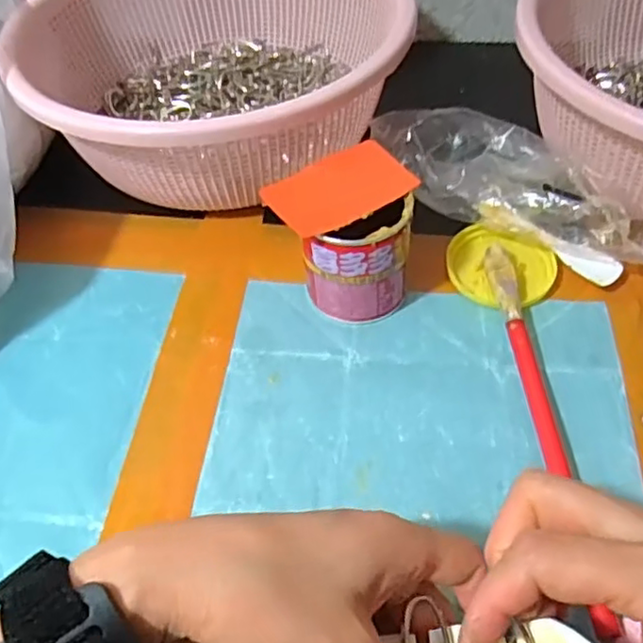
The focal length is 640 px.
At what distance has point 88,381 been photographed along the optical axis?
1.208 feet

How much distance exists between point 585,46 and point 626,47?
39mm

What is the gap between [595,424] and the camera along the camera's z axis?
33.6cm

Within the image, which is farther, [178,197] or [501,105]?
[501,105]

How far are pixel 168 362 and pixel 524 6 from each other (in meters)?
0.324

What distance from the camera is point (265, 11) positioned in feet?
1.888

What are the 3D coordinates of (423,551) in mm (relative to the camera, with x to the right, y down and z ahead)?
(37, 83, 231)

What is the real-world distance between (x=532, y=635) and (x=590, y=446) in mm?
124

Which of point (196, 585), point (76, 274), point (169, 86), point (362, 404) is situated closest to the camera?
point (196, 585)

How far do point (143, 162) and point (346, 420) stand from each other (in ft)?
0.754

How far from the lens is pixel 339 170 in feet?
1.206

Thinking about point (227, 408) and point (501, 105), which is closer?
point (227, 408)

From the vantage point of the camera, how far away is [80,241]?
1.476 feet

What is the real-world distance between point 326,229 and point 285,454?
4.79 inches

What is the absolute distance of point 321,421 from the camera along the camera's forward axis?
34.5 cm

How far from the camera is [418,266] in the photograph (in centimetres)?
41.0

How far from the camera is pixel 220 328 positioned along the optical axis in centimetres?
39.1

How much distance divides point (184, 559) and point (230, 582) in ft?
0.051

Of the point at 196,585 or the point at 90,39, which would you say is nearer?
the point at 196,585

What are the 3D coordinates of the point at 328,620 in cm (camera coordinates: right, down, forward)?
(0.2, 9.3, 19.7)

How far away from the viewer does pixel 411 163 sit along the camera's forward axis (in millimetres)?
437

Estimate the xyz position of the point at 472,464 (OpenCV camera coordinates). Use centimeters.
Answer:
(7.8, 7.3, 32.6)

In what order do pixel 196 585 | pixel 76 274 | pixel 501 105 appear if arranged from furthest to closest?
pixel 501 105
pixel 76 274
pixel 196 585
